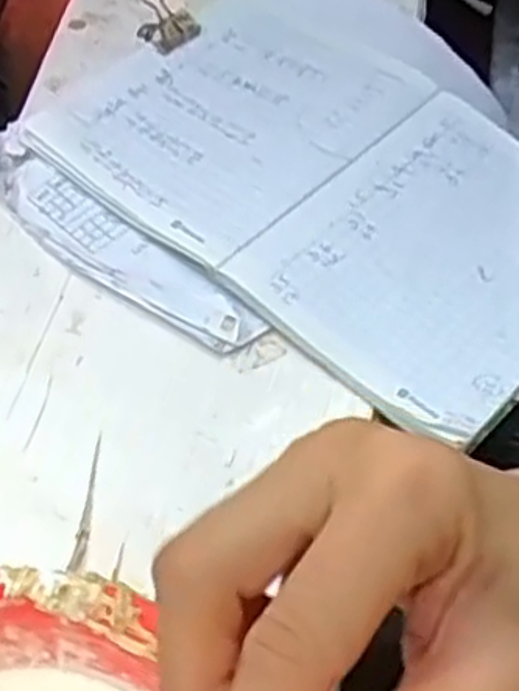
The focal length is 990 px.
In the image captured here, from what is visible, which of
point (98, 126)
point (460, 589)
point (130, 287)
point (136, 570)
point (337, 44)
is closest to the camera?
point (460, 589)

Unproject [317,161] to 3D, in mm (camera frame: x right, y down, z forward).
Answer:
(32, -104, 583)

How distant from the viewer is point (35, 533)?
44.8cm

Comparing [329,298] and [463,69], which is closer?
[329,298]

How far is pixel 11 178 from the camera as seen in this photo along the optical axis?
1.871 feet

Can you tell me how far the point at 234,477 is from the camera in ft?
1.55

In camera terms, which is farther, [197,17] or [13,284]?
[197,17]

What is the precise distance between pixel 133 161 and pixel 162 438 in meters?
0.18

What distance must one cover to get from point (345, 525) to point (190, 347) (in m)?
0.30

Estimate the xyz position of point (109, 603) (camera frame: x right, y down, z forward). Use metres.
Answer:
(-0.055, 0.095, 0.357)

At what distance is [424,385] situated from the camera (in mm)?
501

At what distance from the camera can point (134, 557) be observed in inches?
17.50

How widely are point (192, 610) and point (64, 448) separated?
0.28 metres

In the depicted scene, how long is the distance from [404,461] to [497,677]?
52 millimetres

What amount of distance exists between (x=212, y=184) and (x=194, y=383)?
0.425 feet

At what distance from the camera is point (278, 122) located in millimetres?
604

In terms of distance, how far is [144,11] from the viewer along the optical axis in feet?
2.16

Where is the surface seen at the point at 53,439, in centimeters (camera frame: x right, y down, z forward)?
(-10.1, 4.6, 47.8)

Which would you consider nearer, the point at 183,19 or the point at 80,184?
the point at 80,184

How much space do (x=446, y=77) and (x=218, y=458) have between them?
0.30 m

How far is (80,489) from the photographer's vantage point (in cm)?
46.4

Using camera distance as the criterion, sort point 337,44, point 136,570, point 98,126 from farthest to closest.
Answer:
point 337,44
point 98,126
point 136,570

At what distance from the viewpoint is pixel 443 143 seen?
1.982ft
